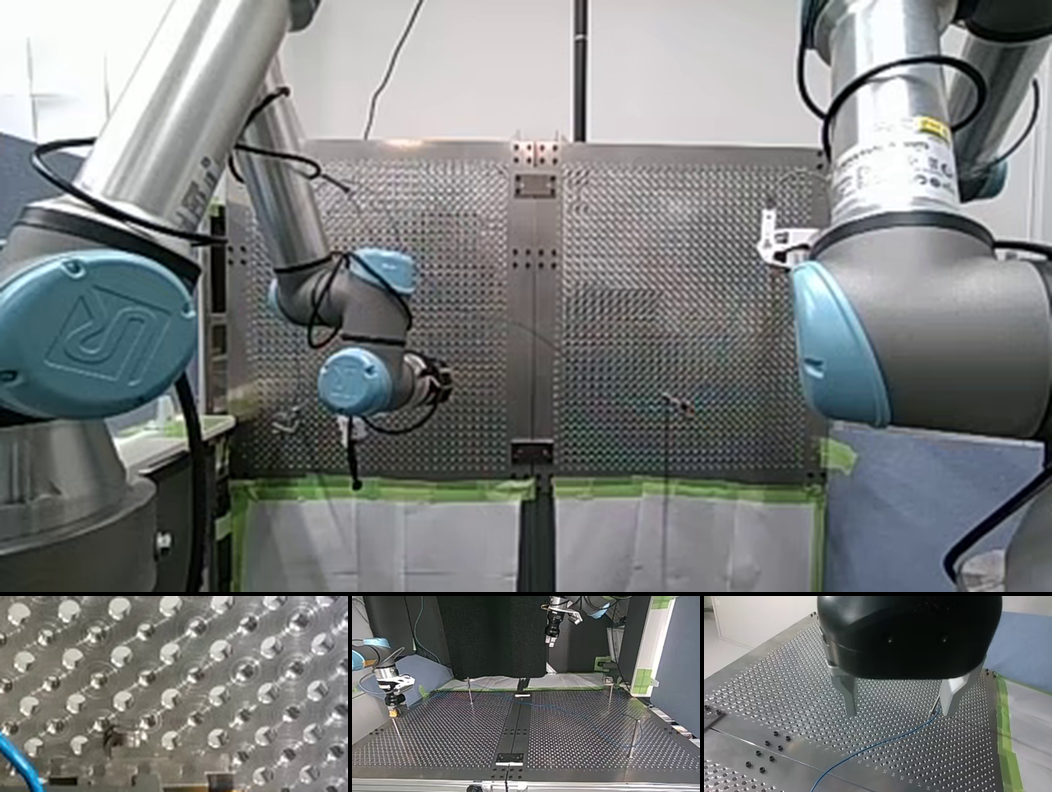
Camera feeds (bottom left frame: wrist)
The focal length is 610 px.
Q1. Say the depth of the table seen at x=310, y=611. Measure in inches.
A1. 9.9 in

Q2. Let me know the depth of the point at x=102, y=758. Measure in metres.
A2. 0.268 m

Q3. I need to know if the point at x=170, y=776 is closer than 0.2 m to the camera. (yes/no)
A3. no

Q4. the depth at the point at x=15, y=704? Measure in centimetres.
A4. 25.2 cm

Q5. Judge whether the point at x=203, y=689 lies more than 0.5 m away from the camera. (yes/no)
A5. no

